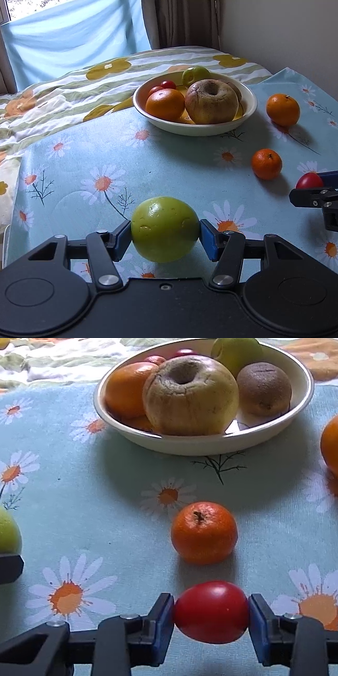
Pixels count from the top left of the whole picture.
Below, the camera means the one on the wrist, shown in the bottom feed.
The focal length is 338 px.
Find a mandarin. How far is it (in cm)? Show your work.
Position in the image: (203, 532)
Endpoints: (170, 533), (237, 533)
Size in the image = 237 - 170 = 67 px
Actual size ≈ 3.9 cm
Distance from the camera = focal length * actual size / size in the image = 338 * 3.9 / 67 = 19.7 cm
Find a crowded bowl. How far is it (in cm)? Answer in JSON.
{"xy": [304, 393], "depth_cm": 26.6}
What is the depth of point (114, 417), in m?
0.274
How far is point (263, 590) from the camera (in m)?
0.193
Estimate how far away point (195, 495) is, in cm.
24.1
